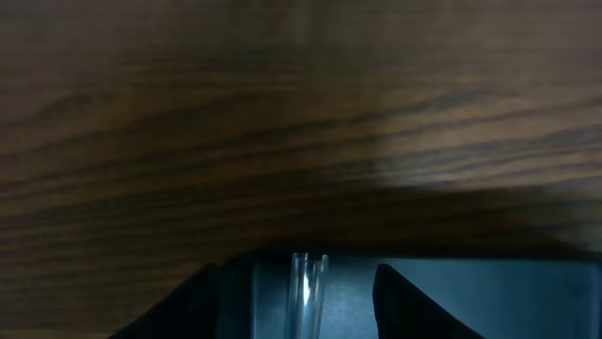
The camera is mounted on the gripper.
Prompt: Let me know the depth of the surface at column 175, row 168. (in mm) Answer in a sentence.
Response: The surface at column 175, row 168 has a depth from the camera of 152 millimetres.

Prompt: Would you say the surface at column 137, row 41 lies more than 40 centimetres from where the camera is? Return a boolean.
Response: False

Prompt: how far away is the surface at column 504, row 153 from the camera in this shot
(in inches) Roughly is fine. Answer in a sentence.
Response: The camera is separated from the surface at column 504, row 153 by 6 inches.

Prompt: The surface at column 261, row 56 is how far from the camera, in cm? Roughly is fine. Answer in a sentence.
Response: The camera sees the surface at column 261, row 56 at a depth of 15 centimetres.

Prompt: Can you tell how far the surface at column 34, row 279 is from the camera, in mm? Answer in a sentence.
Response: In camera coordinates, the surface at column 34, row 279 has a depth of 155 millimetres.

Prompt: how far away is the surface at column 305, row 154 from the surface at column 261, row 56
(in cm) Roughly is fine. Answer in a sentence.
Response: Between the surface at column 261, row 56 and the surface at column 305, row 154, the distance is 5 centimetres.

